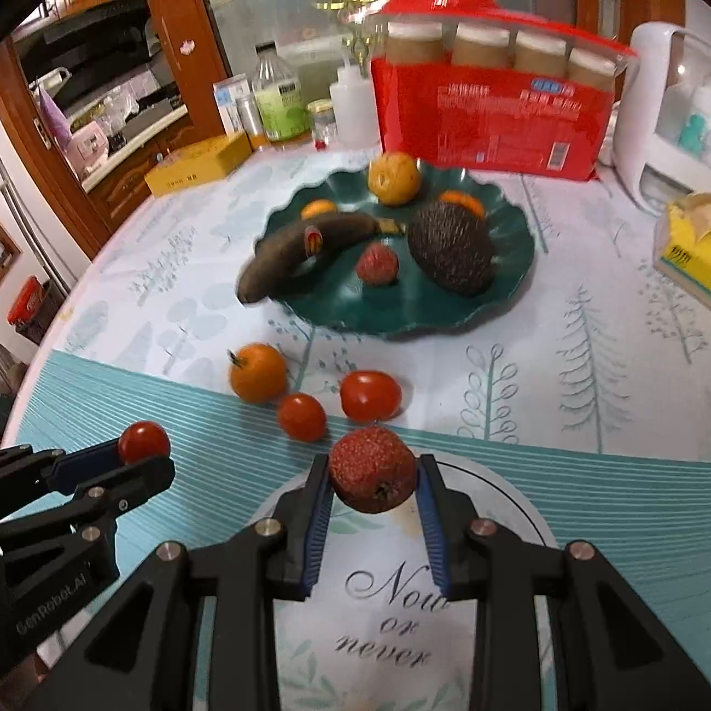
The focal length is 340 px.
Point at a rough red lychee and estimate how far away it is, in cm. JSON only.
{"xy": [372, 469], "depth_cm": 10.9}
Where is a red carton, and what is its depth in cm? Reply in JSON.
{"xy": [493, 118], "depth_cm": 26.4}
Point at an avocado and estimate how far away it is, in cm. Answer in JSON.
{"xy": [452, 248], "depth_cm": 20.6}
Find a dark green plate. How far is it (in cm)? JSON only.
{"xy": [509, 263], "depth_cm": 23.1}
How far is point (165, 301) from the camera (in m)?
0.288
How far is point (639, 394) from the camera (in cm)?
18.8
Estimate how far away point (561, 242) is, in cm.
26.7
